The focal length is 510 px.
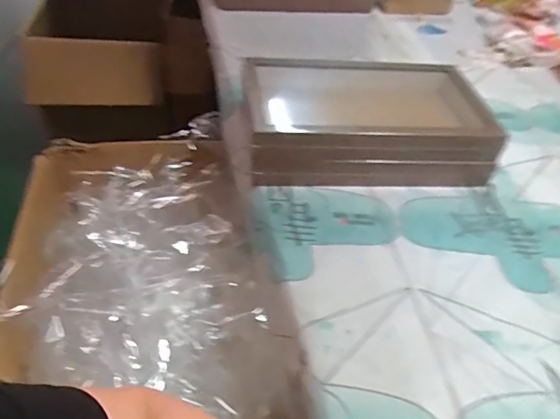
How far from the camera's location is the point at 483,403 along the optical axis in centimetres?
50.0

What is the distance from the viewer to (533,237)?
2.232ft

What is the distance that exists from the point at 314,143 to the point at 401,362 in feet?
0.96

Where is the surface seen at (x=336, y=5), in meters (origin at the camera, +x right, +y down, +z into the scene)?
(0.131, -0.476, 1.188)

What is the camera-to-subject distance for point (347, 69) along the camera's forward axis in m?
0.76

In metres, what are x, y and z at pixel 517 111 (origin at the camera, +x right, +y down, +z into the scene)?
(0.436, -0.180, 0.933)

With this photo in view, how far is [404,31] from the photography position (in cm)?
117.8

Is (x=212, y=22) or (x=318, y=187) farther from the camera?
(x=212, y=22)

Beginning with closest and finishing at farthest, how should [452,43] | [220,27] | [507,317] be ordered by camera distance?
[507,317] < [220,27] < [452,43]

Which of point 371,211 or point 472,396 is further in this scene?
point 371,211

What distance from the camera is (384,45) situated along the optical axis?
1155 millimetres

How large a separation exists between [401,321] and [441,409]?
0.10 meters

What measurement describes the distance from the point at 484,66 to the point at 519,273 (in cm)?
59.0

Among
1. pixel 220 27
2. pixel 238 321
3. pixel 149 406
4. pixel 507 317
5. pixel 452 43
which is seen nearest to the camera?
pixel 149 406

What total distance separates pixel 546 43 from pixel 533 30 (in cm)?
5.4

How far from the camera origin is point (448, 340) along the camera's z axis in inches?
21.43

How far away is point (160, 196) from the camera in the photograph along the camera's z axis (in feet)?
2.65

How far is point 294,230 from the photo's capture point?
2.097ft

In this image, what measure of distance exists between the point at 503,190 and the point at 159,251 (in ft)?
1.70

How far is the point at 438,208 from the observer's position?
701 mm

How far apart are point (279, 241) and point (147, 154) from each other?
366 millimetres

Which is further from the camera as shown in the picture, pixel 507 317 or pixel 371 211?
pixel 371 211

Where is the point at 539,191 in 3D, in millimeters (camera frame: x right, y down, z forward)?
(386, -26, 757)
